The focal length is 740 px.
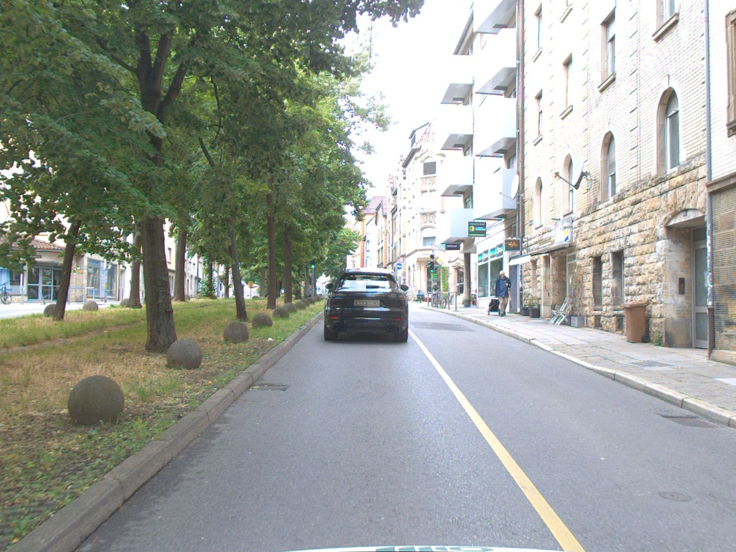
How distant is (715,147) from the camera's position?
13927mm

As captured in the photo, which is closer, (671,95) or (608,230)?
(671,95)

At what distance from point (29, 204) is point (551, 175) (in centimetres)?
1998

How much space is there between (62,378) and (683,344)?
13.0 metres

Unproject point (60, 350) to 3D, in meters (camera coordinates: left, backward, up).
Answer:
(5.07, -12.48, -1.17)

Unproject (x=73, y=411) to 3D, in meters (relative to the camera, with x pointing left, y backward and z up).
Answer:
(2.77, -7.12, -1.21)

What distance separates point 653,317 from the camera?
56.7 feet

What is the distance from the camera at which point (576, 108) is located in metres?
23.9

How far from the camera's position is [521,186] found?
31201 millimetres

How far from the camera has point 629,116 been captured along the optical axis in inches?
751

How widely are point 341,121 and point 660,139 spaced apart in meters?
9.06

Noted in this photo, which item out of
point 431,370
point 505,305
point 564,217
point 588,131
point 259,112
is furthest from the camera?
point 505,305

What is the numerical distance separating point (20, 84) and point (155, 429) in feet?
21.8

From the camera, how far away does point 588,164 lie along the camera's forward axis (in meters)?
22.5

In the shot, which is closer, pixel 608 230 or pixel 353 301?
pixel 353 301

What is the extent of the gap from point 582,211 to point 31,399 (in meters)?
18.6

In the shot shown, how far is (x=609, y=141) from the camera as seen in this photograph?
21.1 meters

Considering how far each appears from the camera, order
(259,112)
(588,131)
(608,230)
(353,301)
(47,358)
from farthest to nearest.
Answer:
1. (588,131)
2. (608,230)
3. (353,301)
4. (259,112)
5. (47,358)

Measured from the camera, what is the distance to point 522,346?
1773 cm

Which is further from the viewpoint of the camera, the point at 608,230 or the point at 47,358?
the point at 608,230

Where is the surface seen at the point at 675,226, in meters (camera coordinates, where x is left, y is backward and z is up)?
(-6.79, -16.17, 1.04)

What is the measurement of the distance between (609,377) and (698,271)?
5.04 metres

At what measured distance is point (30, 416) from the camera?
722 centimetres
